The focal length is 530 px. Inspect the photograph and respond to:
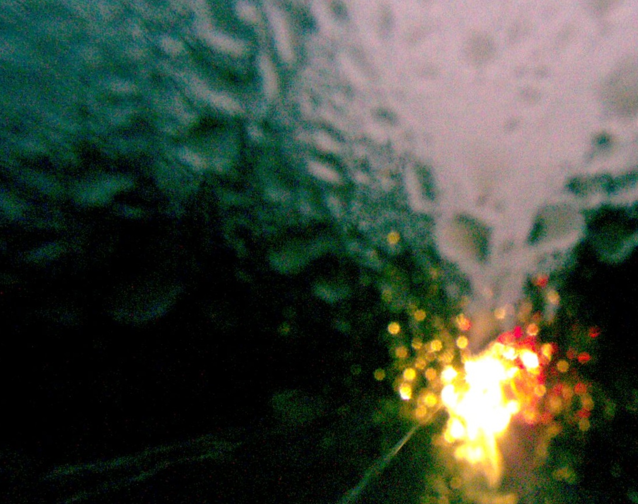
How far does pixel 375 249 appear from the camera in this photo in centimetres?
3535

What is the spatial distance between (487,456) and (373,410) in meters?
12.9

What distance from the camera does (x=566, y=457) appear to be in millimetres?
7888

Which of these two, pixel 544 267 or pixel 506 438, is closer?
pixel 506 438

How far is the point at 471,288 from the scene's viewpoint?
7763 centimetres

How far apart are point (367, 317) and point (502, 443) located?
3163cm

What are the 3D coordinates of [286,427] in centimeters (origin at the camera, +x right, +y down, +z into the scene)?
(-114, 532, 1678)

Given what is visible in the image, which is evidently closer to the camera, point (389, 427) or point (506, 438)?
point (506, 438)

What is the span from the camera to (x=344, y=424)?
54.0 feet

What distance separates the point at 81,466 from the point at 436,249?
37.0 meters

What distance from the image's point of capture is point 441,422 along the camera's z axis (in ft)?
47.1

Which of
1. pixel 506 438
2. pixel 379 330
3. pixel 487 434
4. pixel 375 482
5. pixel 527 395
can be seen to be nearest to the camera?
pixel 375 482

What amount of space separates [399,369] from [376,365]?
1248cm

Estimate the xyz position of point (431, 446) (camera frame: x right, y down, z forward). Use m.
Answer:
(2.08, 3.82, 10.16)

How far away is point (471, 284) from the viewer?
3024 inches

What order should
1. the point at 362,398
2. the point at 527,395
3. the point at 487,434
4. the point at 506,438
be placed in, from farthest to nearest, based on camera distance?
the point at 527,395 → the point at 362,398 → the point at 487,434 → the point at 506,438

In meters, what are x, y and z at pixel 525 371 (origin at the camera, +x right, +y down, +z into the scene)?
(17.13, 9.73, 42.84)

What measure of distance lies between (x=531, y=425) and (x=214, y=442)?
27.2ft

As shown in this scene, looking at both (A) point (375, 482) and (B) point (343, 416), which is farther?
(B) point (343, 416)

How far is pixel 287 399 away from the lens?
24168 millimetres

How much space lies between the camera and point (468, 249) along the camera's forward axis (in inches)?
3087

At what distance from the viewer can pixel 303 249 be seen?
27.0m

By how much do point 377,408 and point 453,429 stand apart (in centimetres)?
923
